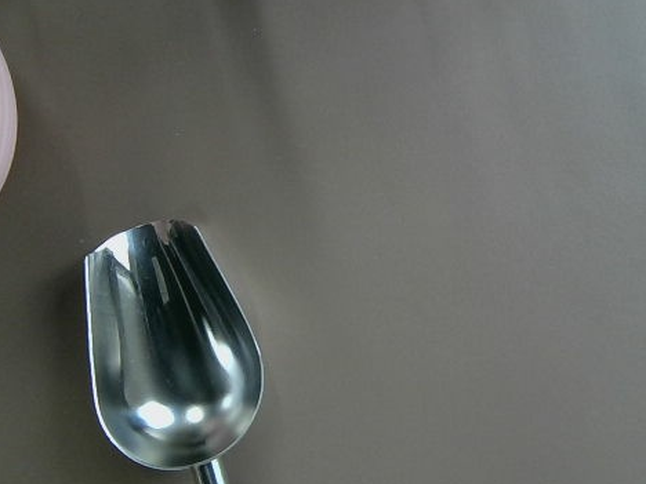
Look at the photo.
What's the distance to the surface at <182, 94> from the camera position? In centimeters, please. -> roughly 41.3 cm
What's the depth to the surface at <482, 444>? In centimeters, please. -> roughly 41.5 cm
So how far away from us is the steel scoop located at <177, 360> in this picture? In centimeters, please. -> roughly 38.8 cm
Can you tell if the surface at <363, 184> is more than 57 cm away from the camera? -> nope
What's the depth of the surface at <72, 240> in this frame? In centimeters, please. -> roughly 41.1 cm
